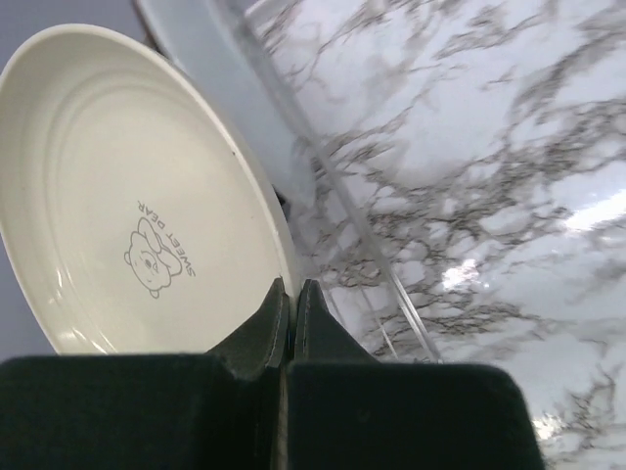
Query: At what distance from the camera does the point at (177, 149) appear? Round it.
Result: 0.16 m
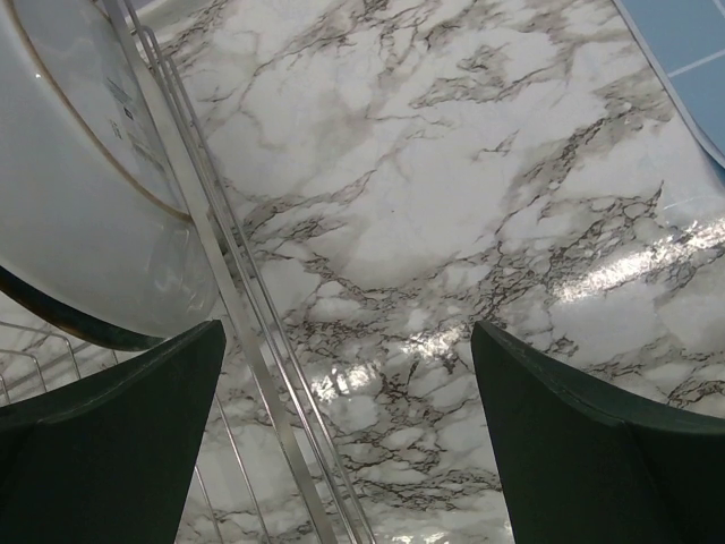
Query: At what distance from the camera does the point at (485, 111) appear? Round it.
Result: 0.29 m
